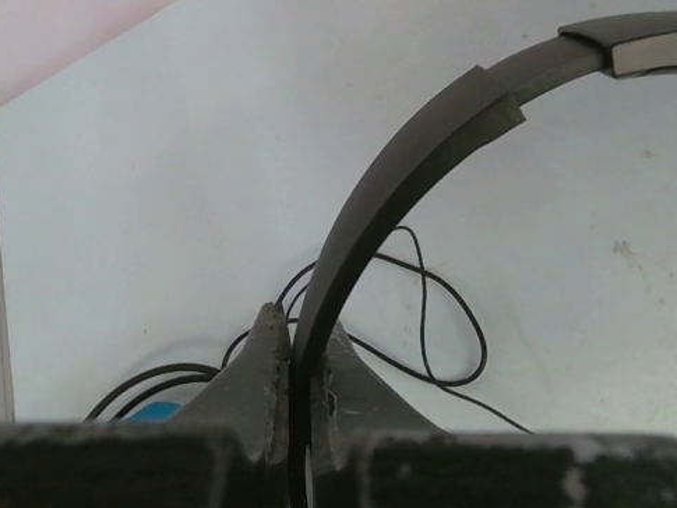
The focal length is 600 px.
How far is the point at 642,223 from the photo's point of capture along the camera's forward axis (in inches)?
15.85

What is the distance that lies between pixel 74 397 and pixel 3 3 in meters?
0.389

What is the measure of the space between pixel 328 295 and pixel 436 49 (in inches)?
17.48

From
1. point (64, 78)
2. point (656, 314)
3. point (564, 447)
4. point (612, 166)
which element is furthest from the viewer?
point (64, 78)

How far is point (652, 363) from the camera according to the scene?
0.374m

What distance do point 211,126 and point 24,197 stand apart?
0.720 feet

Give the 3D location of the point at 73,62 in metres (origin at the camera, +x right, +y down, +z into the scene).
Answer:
(-0.296, -0.214, 0.652)

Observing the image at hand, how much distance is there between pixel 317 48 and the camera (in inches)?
21.27

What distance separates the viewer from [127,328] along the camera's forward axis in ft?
1.658

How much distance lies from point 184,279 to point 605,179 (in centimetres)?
33.3

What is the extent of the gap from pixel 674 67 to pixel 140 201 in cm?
51.4

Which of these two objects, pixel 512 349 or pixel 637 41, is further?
pixel 512 349

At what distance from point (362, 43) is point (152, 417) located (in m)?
0.353

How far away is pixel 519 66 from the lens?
3.63 inches

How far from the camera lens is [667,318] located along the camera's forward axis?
1.246 ft

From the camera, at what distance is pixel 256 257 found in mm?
489

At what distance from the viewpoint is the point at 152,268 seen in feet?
1.697

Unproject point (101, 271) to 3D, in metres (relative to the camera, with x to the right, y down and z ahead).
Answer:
(-0.216, 0.016, 0.535)

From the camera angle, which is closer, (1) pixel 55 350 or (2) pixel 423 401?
(2) pixel 423 401

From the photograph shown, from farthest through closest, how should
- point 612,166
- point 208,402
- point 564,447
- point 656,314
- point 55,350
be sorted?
1. point 55,350
2. point 612,166
3. point 656,314
4. point 208,402
5. point 564,447

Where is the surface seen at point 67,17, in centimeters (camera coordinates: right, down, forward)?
(-28.2, -24.6, 60.6)

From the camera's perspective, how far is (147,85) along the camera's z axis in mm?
596

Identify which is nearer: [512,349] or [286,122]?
[512,349]
